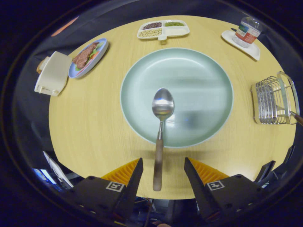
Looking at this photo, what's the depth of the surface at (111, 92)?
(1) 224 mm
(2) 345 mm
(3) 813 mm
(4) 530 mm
(1) 224 mm
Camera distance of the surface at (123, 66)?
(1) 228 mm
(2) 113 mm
(1) 228 mm
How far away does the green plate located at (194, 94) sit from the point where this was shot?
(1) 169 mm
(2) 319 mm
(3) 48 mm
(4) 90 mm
(1) 169 mm
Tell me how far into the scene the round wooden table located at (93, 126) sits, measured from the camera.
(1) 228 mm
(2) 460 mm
(1) 228 mm
